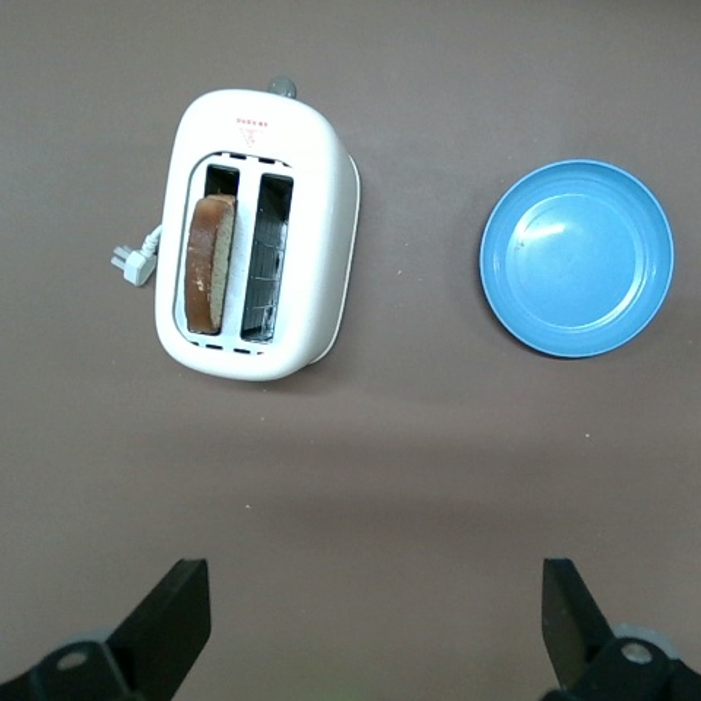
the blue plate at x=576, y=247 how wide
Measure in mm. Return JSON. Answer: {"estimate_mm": 196}
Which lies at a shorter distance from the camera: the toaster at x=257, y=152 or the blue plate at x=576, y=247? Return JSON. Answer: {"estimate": "toaster"}
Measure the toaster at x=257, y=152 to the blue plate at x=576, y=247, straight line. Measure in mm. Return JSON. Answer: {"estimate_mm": 332}
